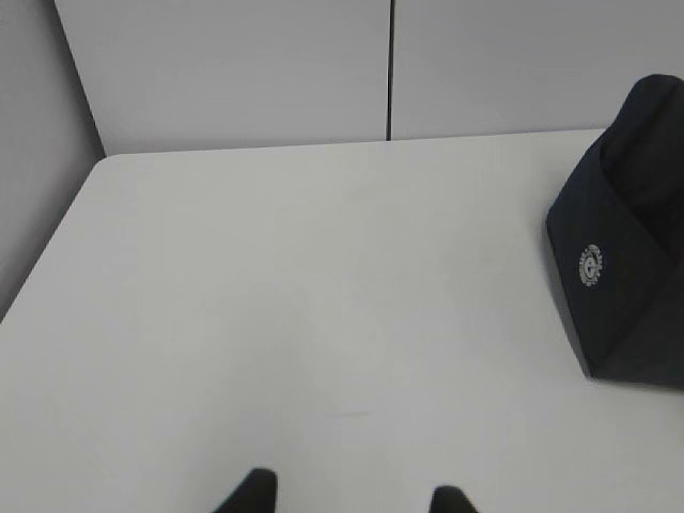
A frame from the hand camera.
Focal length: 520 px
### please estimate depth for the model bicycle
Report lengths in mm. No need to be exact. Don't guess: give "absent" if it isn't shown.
absent

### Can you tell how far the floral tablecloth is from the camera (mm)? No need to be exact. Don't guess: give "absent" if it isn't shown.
absent

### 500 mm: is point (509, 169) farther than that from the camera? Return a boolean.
True

